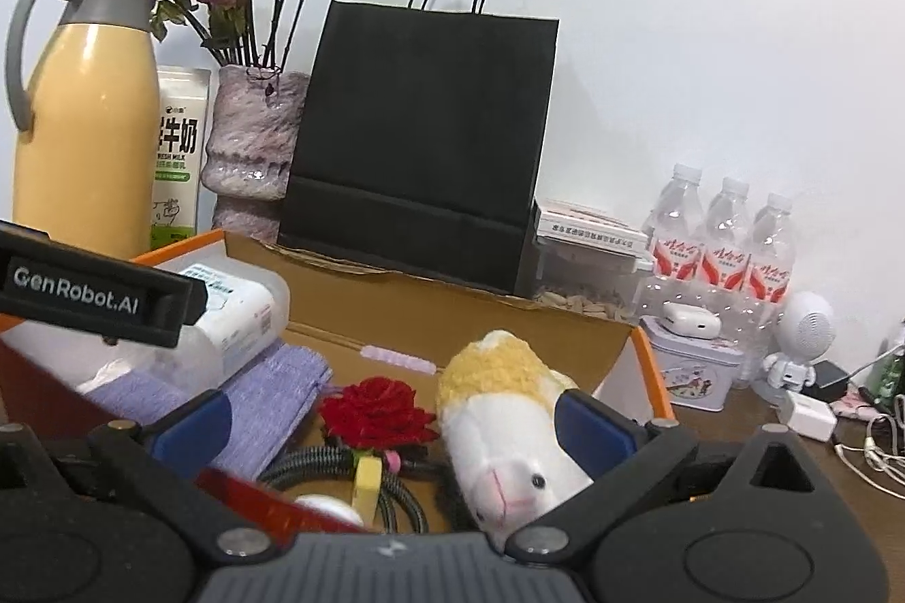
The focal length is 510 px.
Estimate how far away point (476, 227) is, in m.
0.475
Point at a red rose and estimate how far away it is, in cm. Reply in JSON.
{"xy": [375, 414], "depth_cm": 24.7}
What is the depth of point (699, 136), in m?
0.487
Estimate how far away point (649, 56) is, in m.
0.488
